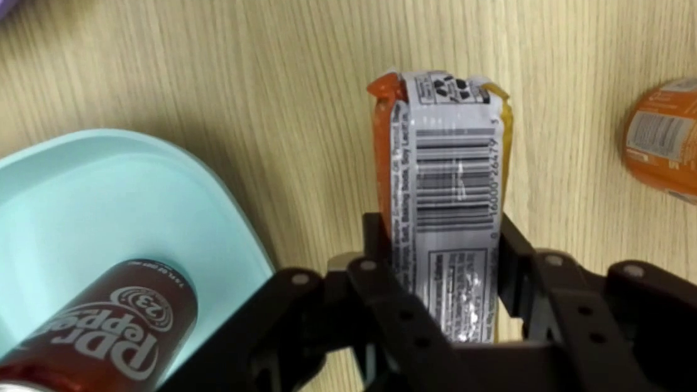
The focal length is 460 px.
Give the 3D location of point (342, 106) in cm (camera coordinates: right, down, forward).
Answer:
(-0.3, -4.6, 23.5)

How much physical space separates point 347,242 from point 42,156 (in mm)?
157

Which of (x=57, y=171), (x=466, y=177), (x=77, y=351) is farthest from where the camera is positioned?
(x=57, y=171)

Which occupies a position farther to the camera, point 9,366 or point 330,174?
point 330,174

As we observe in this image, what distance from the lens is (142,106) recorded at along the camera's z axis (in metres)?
0.237

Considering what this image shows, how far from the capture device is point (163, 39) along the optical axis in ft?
0.749

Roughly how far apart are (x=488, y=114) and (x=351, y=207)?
12.4 centimetres

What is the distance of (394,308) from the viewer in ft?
0.325

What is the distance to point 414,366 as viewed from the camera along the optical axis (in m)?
0.079

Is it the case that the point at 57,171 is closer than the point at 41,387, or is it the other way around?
the point at 41,387

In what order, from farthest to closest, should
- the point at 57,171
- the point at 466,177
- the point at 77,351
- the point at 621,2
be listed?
the point at 57,171
the point at 621,2
the point at 77,351
the point at 466,177

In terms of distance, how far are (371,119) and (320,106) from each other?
0.027 meters

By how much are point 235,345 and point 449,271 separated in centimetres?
7.5

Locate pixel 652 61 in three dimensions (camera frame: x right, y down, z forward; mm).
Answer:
(150, -66, 225)

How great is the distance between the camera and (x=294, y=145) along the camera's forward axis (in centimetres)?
24.1

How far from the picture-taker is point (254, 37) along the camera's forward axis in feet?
0.744

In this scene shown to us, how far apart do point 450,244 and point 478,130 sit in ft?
0.118

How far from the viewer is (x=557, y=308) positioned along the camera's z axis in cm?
9.7

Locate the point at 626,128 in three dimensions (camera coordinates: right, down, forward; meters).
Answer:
(0.142, -0.035, 0.233)

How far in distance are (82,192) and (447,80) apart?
8.06 inches

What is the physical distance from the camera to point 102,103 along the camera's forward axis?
237mm

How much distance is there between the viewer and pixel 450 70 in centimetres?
22.9

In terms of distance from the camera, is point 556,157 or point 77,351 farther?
point 556,157
